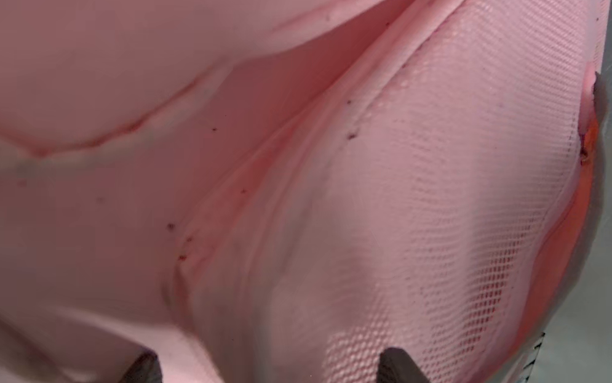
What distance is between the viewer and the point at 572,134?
17.9 centimetres

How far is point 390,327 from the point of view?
123 mm

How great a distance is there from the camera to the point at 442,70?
3.95 inches

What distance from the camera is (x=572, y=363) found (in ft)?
2.353

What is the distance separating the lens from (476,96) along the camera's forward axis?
11.7cm

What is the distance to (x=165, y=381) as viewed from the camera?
0.317 feet

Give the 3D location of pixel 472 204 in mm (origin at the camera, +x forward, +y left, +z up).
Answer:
(135, -52, -3)

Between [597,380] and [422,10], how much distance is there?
0.790m

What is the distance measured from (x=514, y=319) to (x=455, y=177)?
85 mm

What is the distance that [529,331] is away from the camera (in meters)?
0.186

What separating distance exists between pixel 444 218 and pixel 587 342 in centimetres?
72.3

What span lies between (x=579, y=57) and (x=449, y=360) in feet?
0.387

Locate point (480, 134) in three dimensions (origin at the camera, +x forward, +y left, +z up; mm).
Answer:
(127, -52, 17)

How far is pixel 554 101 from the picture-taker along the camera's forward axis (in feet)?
0.524

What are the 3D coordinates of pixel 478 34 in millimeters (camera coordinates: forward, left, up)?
(106, -44, 38)

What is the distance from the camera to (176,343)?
9.4 cm
